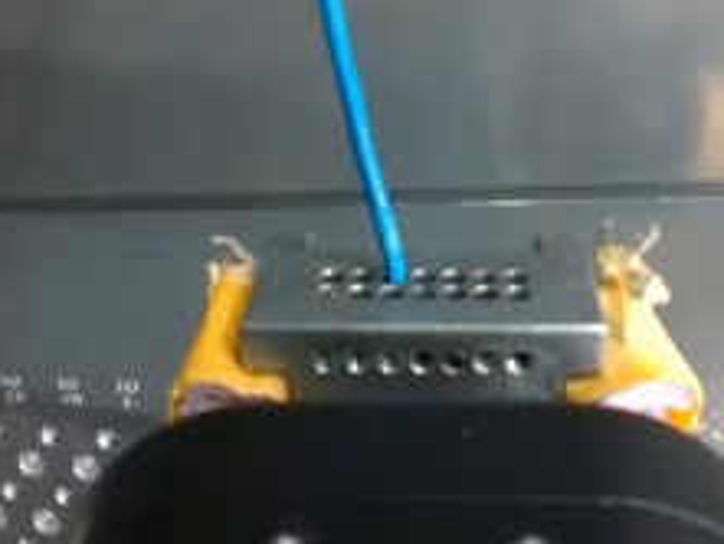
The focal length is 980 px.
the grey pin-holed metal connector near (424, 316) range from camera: 12.2 cm
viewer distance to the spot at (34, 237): 27.1 cm
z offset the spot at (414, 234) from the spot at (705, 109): 3.4 cm
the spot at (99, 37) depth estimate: 24.1 cm
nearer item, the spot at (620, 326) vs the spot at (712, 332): the spot at (620, 326)
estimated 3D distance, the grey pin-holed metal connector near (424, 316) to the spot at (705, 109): 10.1 cm
